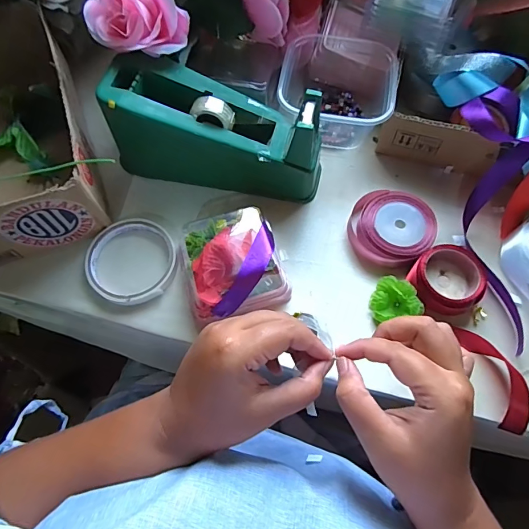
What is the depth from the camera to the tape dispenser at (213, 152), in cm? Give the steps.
Edge pixels: (98, 103), (320, 141)
True size parallel to the image plane ~ 22.1 cm
Apparent size = sqrt((320 - 98)**2 + (141 - 103)**2) = 225 px
Focal length ~ 400 px
Distance from the camera = focal length * true size / apparent size = 400 * 22.1 / 225 = 39.3 cm
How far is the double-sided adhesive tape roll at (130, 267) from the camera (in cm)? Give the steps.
Edge pixels: (84, 263), (177, 263)
True size parallel to the image plane ~ 9.1 cm
Apparent size = 177 - 84 = 93 px
Distance from the camera = focal length * true size / apparent size = 400 * 9.1 / 93 = 39.1 cm
